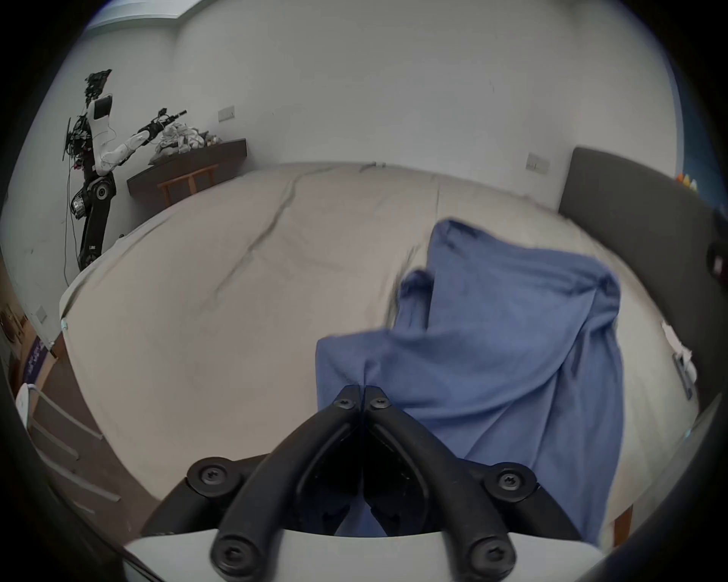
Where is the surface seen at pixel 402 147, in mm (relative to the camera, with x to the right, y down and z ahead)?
(228, -871, 1095)

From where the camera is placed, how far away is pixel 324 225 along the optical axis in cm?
40.5

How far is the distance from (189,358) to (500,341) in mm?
314

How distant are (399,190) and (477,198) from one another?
344 millimetres

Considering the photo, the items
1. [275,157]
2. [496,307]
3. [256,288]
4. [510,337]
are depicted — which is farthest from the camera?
[275,157]

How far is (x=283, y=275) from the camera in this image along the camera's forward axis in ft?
0.909

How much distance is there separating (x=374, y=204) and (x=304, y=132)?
108.5cm

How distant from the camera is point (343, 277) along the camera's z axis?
0.908ft

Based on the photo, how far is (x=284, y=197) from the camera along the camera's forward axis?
22.38 inches

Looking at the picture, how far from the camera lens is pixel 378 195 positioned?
59.8 cm

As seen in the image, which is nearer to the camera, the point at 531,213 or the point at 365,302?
the point at 365,302

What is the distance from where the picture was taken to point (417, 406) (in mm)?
141

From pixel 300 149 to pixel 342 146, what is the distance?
0.291 metres

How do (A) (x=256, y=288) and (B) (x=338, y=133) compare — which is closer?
(A) (x=256, y=288)

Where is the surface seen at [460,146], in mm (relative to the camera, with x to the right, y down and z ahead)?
(571, -871, 1011)

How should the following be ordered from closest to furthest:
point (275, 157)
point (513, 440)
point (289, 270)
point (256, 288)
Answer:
point (513, 440) → point (256, 288) → point (289, 270) → point (275, 157)

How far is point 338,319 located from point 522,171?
4.952 feet

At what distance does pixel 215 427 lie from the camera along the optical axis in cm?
12.5

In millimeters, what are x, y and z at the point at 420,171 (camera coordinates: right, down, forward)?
(325, -704, 1104)

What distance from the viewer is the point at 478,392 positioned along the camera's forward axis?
148 millimetres

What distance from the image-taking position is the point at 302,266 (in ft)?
0.962

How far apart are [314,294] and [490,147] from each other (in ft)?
4.575

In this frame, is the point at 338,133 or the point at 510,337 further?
the point at 338,133
